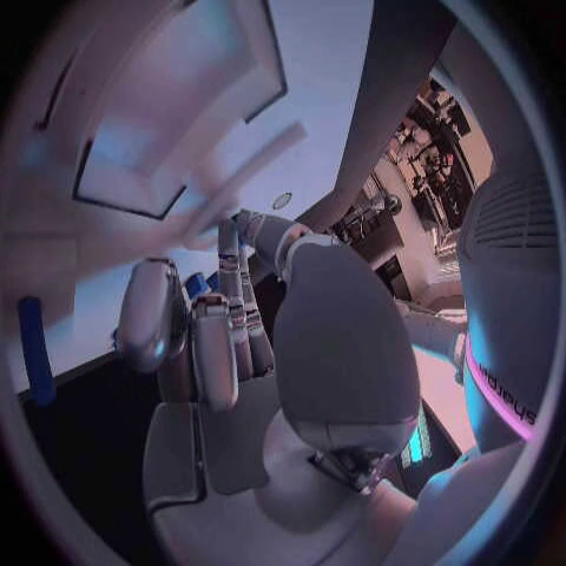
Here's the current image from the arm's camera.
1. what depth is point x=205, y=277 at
19.0 cm.
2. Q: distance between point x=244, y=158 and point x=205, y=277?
14.1 cm.
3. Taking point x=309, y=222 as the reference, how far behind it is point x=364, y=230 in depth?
101.8 cm.
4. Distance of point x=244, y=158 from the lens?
8.3 cm.
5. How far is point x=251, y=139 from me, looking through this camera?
7.4 cm.
